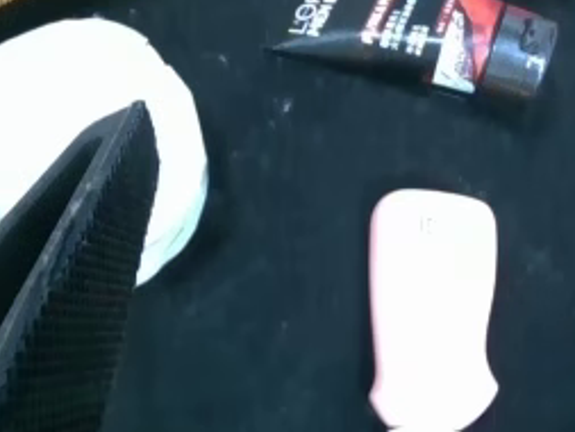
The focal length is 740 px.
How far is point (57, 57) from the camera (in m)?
0.28
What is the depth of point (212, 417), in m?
0.28
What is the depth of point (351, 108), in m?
0.35
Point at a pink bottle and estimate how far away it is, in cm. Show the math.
Position in the image: (430, 301)
Edges: (371, 339), (485, 339)
Apparent span = 485 - 371 = 114 px
Real span ≈ 4.6 cm
Distance = focal length × real span / apparent span = 740 × 4.6 / 114 = 29.9 cm
